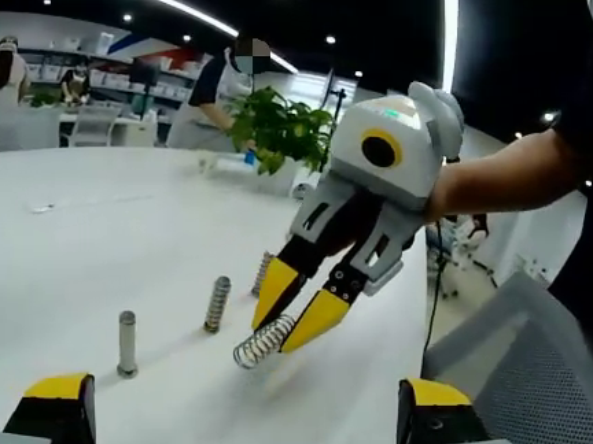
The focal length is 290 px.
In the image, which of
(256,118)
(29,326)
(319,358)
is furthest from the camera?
(256,118)

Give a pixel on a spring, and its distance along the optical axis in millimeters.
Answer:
(218,304), 244 millimeters

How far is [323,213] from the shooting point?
20.9cm

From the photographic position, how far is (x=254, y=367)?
22.6 centimetres

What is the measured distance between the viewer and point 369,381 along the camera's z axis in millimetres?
250

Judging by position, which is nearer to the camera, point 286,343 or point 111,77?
point 286,343

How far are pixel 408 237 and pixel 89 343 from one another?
0.849ft

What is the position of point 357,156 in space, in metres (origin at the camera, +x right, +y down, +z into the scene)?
(0.042, -0.044, 0.192)

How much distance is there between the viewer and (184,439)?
5.44 inches

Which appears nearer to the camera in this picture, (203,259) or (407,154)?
(407,154)

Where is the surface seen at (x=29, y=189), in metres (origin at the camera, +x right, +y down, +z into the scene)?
(-0.521, -0.080, 0.394)

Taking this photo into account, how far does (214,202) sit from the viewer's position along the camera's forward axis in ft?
2.124

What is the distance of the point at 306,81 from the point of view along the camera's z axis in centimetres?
512.9

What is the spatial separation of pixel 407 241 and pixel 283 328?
0.332 ft

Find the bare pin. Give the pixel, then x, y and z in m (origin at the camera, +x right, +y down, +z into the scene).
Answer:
[128,343], at (-0.110, 0.080, 0.158)

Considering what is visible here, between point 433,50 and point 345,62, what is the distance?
172.4cm

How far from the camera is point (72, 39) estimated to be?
3.054m

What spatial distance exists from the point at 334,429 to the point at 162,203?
1.659 feet

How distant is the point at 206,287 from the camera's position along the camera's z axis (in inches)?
12.63
